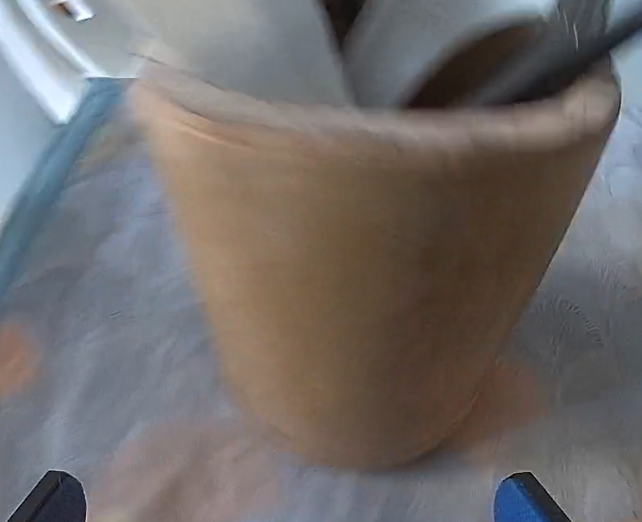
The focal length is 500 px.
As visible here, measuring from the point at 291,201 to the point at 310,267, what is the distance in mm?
14

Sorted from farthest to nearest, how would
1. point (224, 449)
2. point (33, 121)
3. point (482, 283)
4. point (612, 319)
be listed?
point (33, 121) → point (612, 319) → point (224, 449) → point (482, 283)

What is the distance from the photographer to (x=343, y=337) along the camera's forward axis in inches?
3.76

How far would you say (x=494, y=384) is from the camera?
17.9 centimetres

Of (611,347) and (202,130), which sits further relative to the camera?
(611,347)

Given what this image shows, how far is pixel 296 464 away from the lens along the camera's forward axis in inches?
6.25

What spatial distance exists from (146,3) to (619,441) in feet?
0.675

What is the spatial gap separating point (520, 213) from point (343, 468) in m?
0.116

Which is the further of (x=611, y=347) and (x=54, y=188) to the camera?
(x=54, y=188)

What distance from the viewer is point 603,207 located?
250 mm

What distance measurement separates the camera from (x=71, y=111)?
286 millimetres

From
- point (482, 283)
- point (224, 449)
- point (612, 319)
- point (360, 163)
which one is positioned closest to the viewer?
point (360, 163)

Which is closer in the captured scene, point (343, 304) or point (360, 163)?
point (360, 163)

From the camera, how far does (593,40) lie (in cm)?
7.6

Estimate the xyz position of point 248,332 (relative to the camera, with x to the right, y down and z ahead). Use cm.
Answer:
(-1.6, 1.6, 10.8)

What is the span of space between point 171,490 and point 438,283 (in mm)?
122

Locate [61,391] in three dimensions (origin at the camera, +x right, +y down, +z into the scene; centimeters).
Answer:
(-10.0, 4.8, 16.8)

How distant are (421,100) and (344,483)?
0.121 meters

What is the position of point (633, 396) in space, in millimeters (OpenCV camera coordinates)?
(134, 52, 174)

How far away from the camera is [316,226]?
74 millimetres

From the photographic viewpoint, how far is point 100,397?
0.171 m

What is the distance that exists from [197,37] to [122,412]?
0.140 metres

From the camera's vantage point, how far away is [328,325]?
0.305 feet
